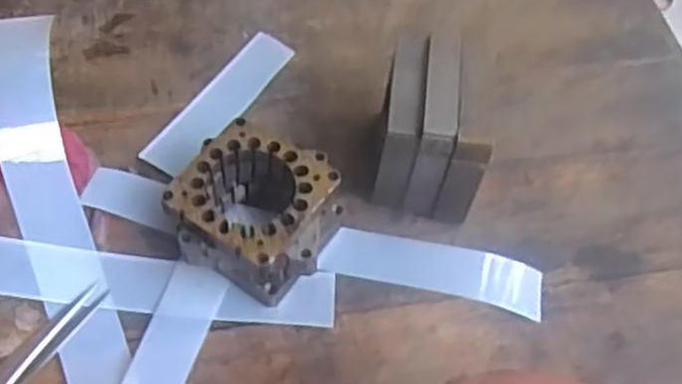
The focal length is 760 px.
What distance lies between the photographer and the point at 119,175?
0.416 meters

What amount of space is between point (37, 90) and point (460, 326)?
0.823 feet

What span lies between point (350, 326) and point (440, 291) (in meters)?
0.050

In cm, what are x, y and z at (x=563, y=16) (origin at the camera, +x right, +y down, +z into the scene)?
(14.1, -11.4, 51.6)

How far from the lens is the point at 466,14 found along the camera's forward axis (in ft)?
1.669

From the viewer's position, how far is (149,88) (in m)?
0.457

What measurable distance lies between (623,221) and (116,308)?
0.270 m

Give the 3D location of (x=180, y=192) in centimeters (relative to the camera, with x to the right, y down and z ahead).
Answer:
(-7.8, 0.0, 36.5)

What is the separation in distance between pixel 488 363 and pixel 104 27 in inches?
12.34

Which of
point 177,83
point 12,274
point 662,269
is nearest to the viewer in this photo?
point 12,274

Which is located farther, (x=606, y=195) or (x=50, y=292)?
(x=606, y=195)

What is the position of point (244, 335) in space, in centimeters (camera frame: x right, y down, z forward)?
(-4.8, 7.0, 37.2)

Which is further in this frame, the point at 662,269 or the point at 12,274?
the point at 662,269

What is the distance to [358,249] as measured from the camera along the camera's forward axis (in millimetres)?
408

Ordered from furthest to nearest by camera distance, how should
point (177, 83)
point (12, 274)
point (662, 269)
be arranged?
point (177, 83) → point (662, 269) → point (12, 274)

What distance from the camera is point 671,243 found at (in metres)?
0.425

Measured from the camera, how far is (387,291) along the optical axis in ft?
1.294

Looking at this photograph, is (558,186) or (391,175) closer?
(391,175)

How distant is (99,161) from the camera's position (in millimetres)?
421

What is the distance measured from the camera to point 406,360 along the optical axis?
1.240 feet

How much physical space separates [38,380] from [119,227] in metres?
0.090

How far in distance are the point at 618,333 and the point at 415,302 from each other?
0.318ft

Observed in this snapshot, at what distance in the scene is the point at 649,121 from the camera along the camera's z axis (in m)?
0.471
